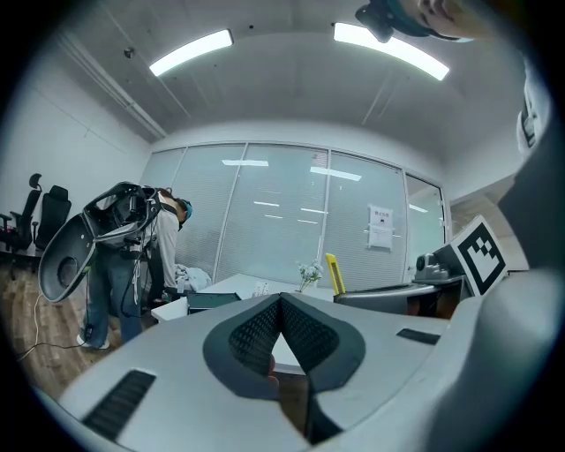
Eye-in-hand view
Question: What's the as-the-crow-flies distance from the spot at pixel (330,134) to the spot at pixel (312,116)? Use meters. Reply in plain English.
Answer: About 0.47 m apart.

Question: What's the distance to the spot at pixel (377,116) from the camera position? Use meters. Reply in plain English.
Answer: Somewhere near 1.66 m.

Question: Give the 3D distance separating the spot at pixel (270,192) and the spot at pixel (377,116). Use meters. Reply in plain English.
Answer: Straight line: 2.38 m.

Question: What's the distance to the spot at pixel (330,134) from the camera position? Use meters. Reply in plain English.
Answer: 1.64 m.

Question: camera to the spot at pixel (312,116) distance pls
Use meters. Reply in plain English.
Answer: 1.72 m or so.

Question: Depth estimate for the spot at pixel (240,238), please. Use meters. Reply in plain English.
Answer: Close to 1.46 m.

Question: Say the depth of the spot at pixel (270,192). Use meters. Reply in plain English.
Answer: 1.53 m, roughly.

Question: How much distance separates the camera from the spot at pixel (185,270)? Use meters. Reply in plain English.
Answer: That's 1.22 m.

